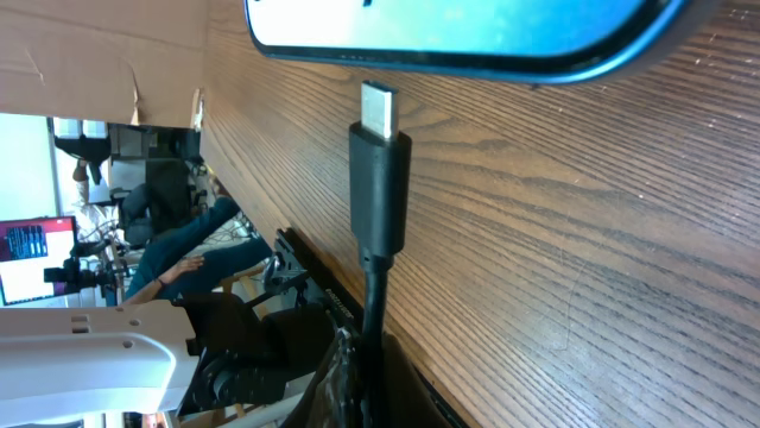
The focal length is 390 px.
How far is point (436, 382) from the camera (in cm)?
31.3
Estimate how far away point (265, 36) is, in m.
0.071
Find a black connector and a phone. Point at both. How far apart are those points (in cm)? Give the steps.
Black connector: at (378, 144), depth: about 7.3 cm
Phone: at (520, 41), depth: about 3.7 cm
Offset in the image plane: about 1.4 cm
Depth offset = 7.3 - 3.7 = 3.6 cm
Straight-line distance = sqrt(offset in the image plane^2 + depth offset^2) = sqrt(1.4^2 + 3.6^2) = 3.9 cm
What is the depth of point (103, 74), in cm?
61.4
